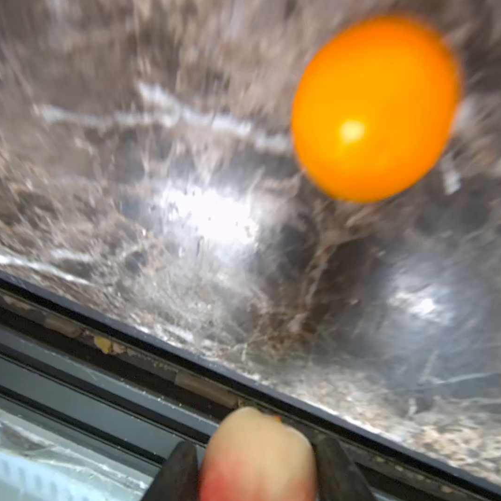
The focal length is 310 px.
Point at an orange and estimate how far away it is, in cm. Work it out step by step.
Position in the image: (379, 91)
Endpoints: (297, 87), (449, 130)
Span in the image = √((449 − 297)² + (130 − 87)²) = 158 px
Physical span ≈ 3.0 cm
Depth = focal length × physical span ÷ span in the image = 310 × 3.0 ÷ 158 = 5.9 cm
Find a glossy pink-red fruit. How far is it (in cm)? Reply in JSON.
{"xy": [257, 470], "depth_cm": 8.4}
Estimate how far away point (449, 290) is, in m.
0.10
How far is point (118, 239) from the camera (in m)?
0.12
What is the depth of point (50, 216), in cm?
11.7
